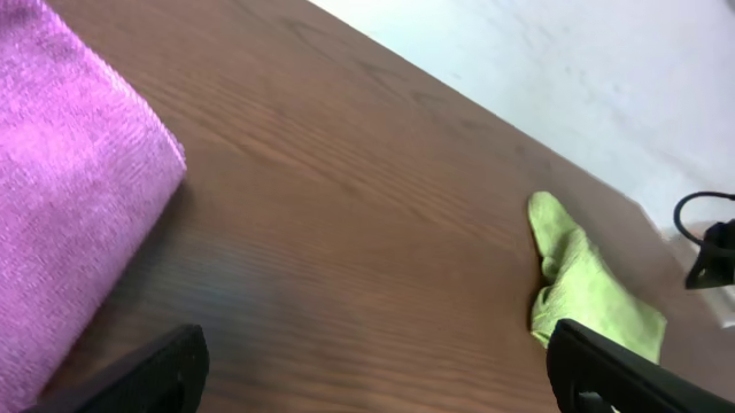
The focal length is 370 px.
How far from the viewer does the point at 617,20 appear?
0.643m

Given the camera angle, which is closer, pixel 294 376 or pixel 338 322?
pixel 294 376

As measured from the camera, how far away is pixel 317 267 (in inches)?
10.77

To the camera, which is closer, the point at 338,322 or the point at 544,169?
the point at 338,322

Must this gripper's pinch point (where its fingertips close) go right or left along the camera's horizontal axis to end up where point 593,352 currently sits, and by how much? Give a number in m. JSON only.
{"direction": "right", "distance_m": 0.045}

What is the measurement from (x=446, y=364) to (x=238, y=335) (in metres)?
0.162

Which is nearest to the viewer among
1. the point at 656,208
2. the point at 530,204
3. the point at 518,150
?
the point at 530,204

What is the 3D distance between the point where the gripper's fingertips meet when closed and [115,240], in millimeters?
113

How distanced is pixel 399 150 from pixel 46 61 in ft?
1.120

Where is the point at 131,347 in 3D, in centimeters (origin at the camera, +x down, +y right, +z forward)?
(6.9, -11.8, 18.2)

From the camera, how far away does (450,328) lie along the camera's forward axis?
1.031 feet

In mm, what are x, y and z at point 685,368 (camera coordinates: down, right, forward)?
(236, 458, 538)

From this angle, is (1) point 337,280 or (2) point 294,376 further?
(1) point 337,280

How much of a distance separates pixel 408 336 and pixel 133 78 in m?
0.284

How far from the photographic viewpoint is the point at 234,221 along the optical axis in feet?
0.843

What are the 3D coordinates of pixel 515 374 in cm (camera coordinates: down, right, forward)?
(14.7, 12.7, 32.7)

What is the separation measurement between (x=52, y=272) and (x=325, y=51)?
415 millimetres

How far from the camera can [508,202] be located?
52.3 centimetres

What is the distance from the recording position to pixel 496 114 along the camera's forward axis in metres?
0.743

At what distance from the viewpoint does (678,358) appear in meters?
0.547

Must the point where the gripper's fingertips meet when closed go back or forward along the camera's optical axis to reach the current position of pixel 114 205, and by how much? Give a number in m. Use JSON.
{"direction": "forward", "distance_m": 0.047}

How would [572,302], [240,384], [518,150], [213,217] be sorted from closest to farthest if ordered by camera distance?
[240,384], [213,217], [572,302], [518,150]

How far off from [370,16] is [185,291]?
51.4 centimetres

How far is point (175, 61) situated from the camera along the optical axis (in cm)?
31.2

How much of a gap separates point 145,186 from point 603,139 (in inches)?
36.42

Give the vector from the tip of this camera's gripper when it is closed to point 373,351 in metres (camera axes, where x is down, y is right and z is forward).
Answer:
(0.067, 0.003, 0.164)

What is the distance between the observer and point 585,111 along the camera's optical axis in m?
0.769
